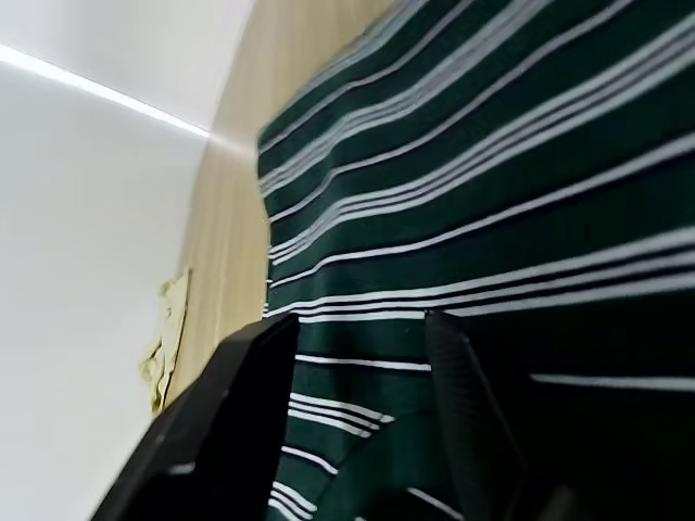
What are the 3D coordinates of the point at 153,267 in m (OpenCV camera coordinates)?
(-0.378, -0.027, 0.626)

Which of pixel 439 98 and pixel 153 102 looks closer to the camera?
pixel 439 98

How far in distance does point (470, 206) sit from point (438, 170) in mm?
23

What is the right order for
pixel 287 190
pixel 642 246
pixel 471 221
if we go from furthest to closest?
pixel 287 190
pixel 471 221
pixel 642 246

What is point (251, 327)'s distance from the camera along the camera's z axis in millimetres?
80

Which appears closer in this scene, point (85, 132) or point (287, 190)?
point (287, 190)

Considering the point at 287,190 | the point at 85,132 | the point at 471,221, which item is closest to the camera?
the point at 471,221

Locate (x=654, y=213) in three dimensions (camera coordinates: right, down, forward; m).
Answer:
(0.065, -0.015, 0.070)

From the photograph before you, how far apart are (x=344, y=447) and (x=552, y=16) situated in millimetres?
152

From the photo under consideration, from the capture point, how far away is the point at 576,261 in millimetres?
81

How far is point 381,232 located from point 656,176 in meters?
0.082

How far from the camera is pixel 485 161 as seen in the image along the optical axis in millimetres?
105

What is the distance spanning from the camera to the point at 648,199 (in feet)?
0.235

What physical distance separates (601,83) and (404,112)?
7.2 cm

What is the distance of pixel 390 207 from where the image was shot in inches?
5.20

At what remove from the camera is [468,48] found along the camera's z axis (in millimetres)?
120

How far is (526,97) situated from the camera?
99mm

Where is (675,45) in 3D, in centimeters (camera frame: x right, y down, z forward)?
(7.2, -5.3, 7.1)

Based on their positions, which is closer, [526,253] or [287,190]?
[526,253]

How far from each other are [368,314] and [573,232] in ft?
0.230

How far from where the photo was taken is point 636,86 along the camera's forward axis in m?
0.076

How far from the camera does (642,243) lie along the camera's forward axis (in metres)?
0.071
